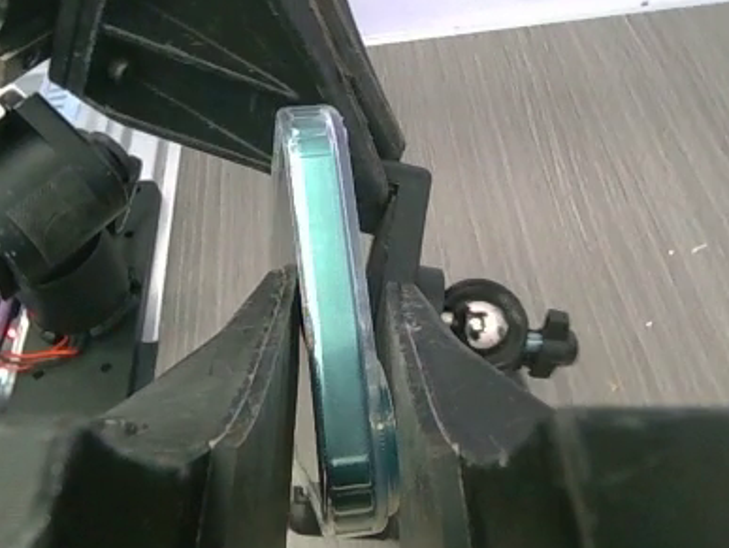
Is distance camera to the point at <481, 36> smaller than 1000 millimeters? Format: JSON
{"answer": true}
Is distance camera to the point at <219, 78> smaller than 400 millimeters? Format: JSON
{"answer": true}
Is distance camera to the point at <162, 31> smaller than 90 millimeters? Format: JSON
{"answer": false}
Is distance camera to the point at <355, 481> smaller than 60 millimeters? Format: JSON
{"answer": false}
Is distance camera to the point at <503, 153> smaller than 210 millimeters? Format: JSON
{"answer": false}
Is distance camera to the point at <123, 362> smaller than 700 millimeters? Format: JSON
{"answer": true}
